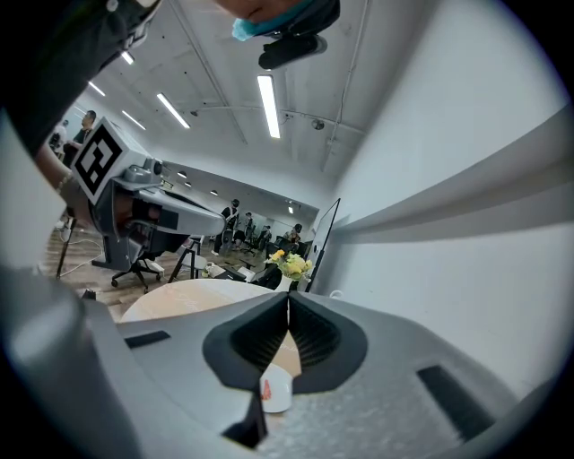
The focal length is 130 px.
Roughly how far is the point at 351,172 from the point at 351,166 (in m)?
0.222

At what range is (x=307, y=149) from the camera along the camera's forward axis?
2.877 metres

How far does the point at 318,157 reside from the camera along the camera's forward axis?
300.6cm

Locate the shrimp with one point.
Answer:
(266, 390)

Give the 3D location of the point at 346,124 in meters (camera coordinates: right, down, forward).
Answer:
(0.914, -1.604, 1.720)

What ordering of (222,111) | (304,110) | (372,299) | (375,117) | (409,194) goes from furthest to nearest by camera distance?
(222,111) → (304,110) → (375,117) → (372,299) → (409,194)

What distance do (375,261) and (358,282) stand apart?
244 millimetres

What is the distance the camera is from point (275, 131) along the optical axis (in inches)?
84.77

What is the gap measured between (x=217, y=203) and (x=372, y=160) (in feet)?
17.254

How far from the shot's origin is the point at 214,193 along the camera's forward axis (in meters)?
4.994

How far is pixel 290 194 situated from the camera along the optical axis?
3.314m

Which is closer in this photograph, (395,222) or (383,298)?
(383,298)

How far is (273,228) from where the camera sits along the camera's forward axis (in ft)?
15.071

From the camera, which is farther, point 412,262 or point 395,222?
point 395,222

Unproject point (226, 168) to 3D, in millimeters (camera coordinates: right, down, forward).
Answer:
(-1783, -1687, 3573)

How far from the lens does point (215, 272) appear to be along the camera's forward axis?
2.182 m

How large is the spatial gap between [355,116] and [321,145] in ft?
3.624

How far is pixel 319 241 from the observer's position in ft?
5.248
